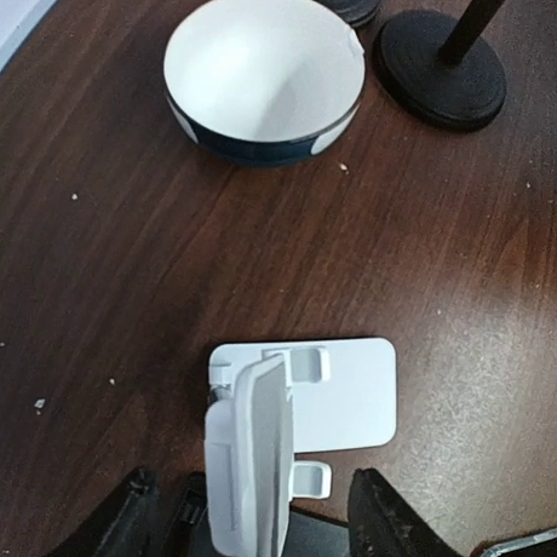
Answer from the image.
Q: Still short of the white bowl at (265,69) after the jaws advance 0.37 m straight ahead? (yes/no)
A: No
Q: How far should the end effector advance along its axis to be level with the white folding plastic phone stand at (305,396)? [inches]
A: Roughly 4.6 in.
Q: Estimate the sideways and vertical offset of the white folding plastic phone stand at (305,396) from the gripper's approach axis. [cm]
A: It's 3.0 cm to the right and 7.0 cm down.
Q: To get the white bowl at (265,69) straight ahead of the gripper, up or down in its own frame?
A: In the gripper's frame, pointing straight at the white bowl at (265,69) requires the gripper to move up.
